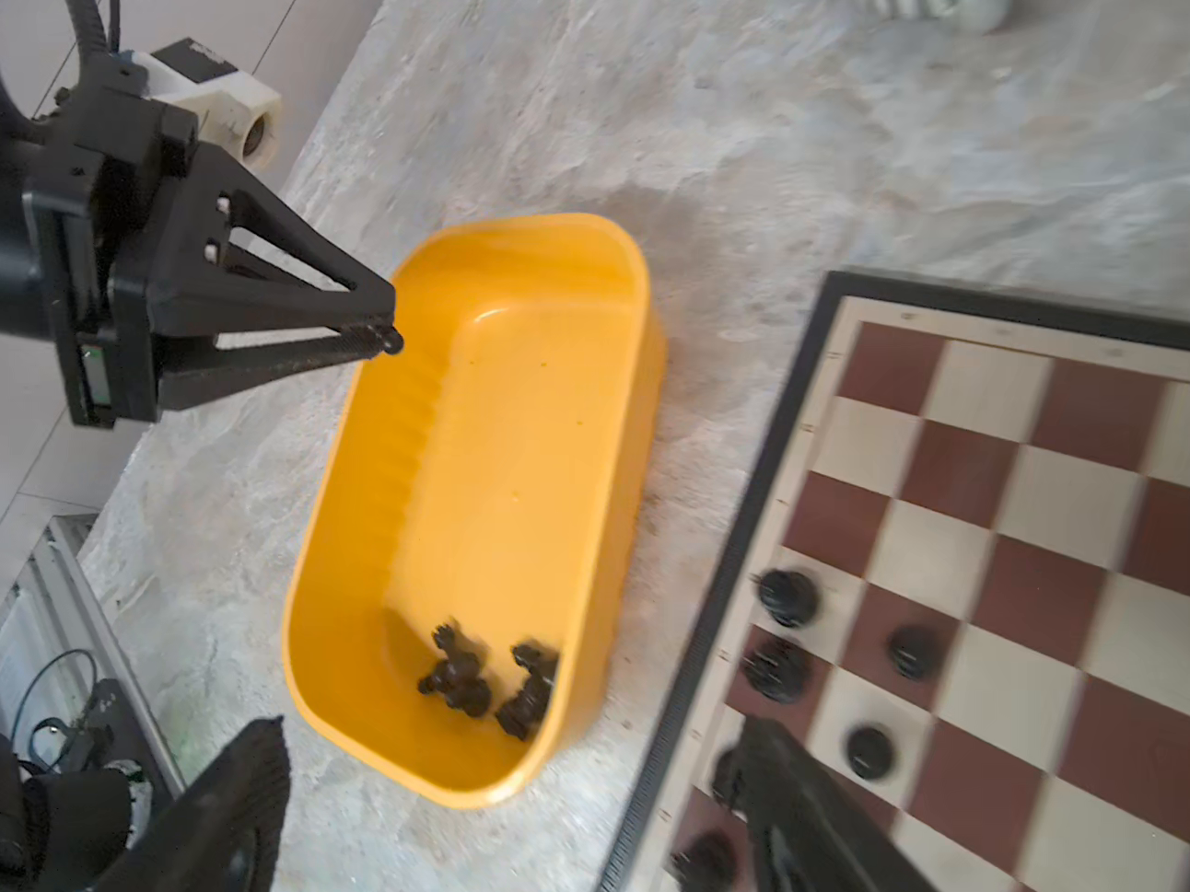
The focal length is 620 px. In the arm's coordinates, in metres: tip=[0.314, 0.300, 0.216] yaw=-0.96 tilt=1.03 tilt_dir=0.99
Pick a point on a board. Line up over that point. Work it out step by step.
Board: at (1120, 499)
Spot straight below the gripper: (764, 737)
Offset right in the picture ≈ 0.126 m
Offset up in the picture ≈ 0.065 m
Picture right, in the arm's axes = (cos(yaw), sin(yaw)) = (cos(-0.96), sin(-0.96)) = (0.574, -0.819)
Picture up, in the arm's axes = (-sin(yaw), cos(yaw)) = (0.819, 0.574)
Move = offset right · picture right + offset up · picture up = 0.126 · (0.574, -0.819) + 0.065 · (0.819, 0.574) = (0.126, -0.066) m
Target = tip + move = (0.314, 0.300) + (0.126, -0.066) = (0.440, 0.234) m
Length of the move = √(0.126² + (-0.066)²) = 0.142 m
Already lined up (within 0.02 m)? 0.142 ≥ 0.02, so no
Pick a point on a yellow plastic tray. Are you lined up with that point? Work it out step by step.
Yellow plastic tray: at (475, 517)
Spot straight below the gripper: (764, 737)
Offset right in the picture ≈ -0.135 m
Offset up in the picture ≈ 0.105 m
Picture right, in the arm's axes = (cos(yaw), sin(yaw)) = (cos(-0.96), sin(-0.96)) = (0.574, -0.819)
Picture up, in the arm's axes = (-sin(yaw), cos(yaw)) = (0.819, 0.574)
Move = offset right · picture right + offset up · picture up = -0.135 · (0.574, -0.819) + 0.105 · (0.819, 0.574) = (0.009, 0.171) m
Target = tip + move = (0.314, 0.300) + (0.009, 0.171) = (0.323, 0.471) m
Length of the move = √(0.009² + 0.171²) = 0.171 m
Lined up (within 0.02 m)? 0.171 ≥ 0.02, so no
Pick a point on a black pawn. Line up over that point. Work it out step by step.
Black pawn: at (788, 591)
Spot straight below the gripper: (764, 737)
Offset right in the picture ≈ 0.023 m
Offset up in the picture ≈ 0.046 m
Picture right, in the arm's axes = (cos(yaw), sin(yaw)) = (cos(-0.96), sin(-0.96)) = (0.574, -0.819)
Picture up, in the arm's axes = (-sin(yaw), cos(yaw)) = (0.819, 0.574)
Move = offset right · picture right + offset up · picture up = 0.023 · (0.574, -0.819) + 0.046 · (0.819, 0.574) = (0.051, 0.008) m
Target = tip + move = (0.314, 0.300) + (0.051, 0.008) = (0.365, 0.308) m
Length of the move = √(0.051² + 0.008²) = 0.052 m
Already lined up (within 0.02 m)? 0.052 ≥ 0.02, so no
